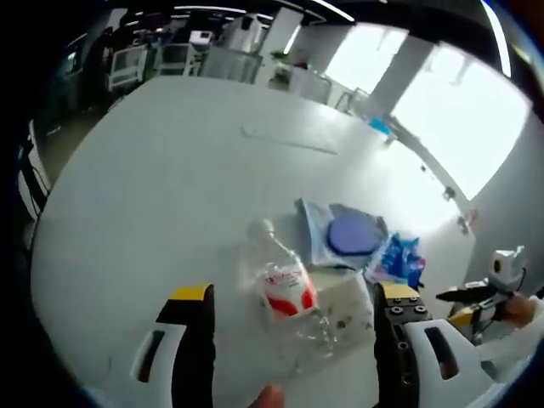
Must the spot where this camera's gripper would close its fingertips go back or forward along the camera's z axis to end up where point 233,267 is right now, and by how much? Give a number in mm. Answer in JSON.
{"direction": "forward", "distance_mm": 75}

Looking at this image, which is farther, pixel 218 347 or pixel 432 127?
pixel 432 127

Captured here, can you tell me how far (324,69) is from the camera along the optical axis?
3434 millimetres

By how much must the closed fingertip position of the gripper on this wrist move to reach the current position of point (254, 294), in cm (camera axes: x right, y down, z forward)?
(-3.7, 4.8, 6.4)

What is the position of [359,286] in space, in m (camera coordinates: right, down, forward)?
(0.073, 0.080, 0.164)

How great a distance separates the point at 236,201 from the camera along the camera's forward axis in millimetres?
264

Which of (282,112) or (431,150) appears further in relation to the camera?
(431,150)

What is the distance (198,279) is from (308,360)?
0.517 feet

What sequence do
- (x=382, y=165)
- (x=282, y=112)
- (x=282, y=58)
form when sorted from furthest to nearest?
1. (x=282, y=58)
2. (x=382, y=165)
3. (x=282, y=112)

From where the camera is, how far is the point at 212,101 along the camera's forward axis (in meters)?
0.473

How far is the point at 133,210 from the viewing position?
7.11 inches

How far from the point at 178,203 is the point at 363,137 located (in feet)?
2.873

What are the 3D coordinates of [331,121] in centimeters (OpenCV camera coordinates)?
(20.3, -41.4, 76.9)

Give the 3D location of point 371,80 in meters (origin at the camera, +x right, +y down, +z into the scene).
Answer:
(1.522, -2.358, 2.444)

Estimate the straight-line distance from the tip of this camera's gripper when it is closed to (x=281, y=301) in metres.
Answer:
0.038

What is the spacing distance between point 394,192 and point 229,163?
508mm

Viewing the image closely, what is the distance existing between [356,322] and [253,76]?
145.9cm

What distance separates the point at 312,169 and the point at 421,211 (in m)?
0.473

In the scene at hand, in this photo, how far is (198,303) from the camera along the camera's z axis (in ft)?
0.257

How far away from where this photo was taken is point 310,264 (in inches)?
8.90

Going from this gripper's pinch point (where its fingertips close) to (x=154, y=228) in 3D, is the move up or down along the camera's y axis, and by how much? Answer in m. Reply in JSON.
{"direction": "up", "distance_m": 0.025}

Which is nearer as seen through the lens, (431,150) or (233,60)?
(233,60)

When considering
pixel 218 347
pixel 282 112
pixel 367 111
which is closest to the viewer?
pixel 218 347

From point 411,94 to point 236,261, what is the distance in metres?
3.013

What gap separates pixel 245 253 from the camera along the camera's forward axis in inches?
8.53

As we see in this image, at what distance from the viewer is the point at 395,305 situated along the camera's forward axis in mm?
69

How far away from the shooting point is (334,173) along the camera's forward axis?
1.412 ft
